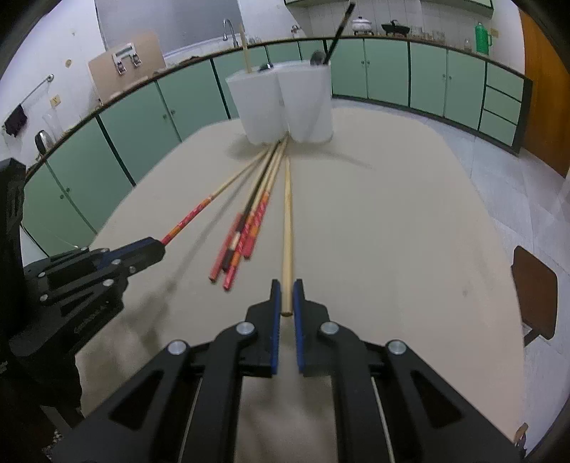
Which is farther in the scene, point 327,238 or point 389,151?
point 389,151

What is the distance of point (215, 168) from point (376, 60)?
2.211 metres

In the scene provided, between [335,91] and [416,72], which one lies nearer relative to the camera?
[416,72]

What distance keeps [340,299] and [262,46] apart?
6.463 ft

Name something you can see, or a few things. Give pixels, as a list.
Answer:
- plain wooden chopstick (286, 221)

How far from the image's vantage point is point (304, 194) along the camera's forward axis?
238 mm

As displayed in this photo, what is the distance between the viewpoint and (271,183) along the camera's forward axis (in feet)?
0.840

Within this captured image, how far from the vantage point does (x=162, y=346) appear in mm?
145

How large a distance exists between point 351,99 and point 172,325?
2.614 meters

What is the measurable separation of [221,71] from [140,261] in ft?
5.535

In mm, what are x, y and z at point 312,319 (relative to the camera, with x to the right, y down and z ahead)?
(11, 36, 87)

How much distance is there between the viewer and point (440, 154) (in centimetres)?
25.4

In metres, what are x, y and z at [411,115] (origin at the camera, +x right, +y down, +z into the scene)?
(1.196, -1.124, 1.608)

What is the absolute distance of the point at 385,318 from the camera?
134 mm

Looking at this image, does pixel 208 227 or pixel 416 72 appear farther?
pixel 416 72

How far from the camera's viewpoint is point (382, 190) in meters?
0.221

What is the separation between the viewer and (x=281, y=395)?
0.112 metres

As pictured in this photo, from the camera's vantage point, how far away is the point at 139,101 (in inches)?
37.89
